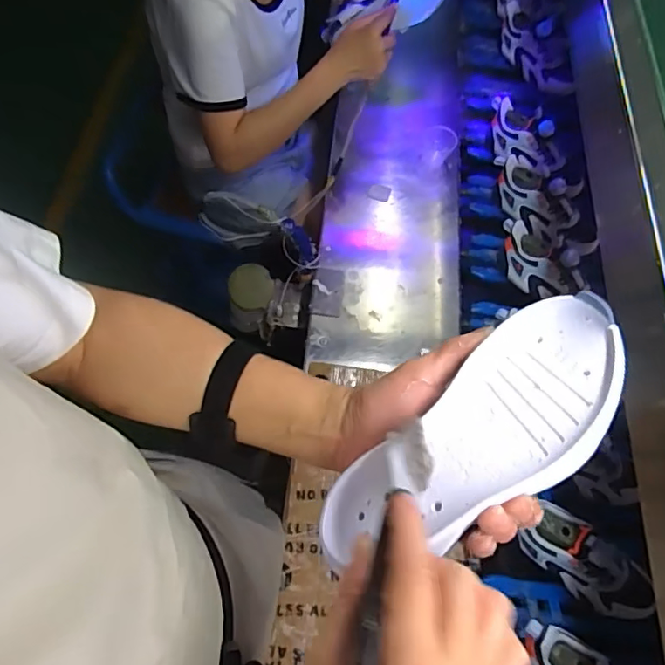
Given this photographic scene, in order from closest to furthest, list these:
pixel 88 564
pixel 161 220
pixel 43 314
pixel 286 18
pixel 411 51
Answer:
pixel 88 564 → pixel 43 314 → pixel 286 18 → pixel 161 220 → pixel 411 51

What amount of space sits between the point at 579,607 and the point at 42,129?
5.856ft

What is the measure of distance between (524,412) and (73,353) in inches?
12.16

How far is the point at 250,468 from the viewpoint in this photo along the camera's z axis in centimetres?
87.6

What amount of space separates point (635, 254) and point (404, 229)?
0.355m

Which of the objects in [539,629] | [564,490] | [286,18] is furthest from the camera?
[286,18]

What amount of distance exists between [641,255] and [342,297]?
462 mm

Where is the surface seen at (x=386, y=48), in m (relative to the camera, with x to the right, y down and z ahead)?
(0.076, -0.404, 0.761)

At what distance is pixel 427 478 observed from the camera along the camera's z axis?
12.98 inches

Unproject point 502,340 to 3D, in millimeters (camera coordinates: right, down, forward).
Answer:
(108, 5, 343)

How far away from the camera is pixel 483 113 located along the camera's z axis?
1022mm

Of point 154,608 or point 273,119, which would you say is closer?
point 154,608

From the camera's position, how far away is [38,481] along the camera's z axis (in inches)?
9.85

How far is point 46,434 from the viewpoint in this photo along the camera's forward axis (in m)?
0.267

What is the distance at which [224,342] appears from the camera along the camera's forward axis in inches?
16.06

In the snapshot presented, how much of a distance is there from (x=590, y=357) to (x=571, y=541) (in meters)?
0.425

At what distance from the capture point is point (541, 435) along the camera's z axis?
0.318m

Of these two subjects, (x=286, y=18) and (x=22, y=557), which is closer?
(x=22, y=557)

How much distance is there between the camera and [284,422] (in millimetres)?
385

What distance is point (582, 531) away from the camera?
634 millimetres

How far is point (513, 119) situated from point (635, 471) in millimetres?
605

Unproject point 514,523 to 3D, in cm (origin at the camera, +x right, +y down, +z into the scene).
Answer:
(10.3, 10.8, 30.7)

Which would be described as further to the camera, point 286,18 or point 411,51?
point 411,51
